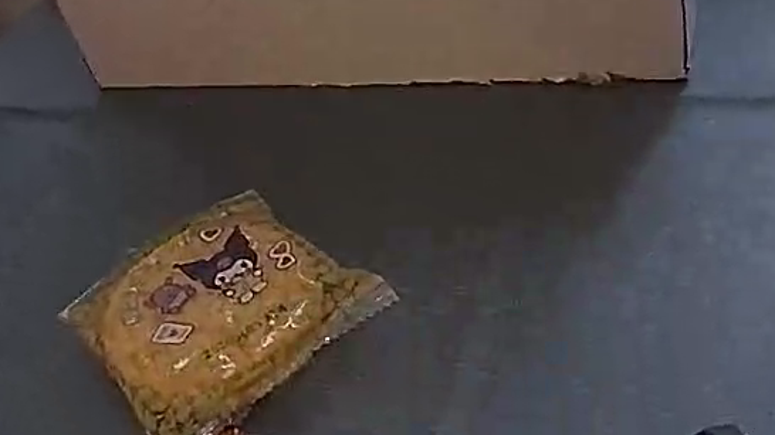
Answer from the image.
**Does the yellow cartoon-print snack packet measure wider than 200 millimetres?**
no

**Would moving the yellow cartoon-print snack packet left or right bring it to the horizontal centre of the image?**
right

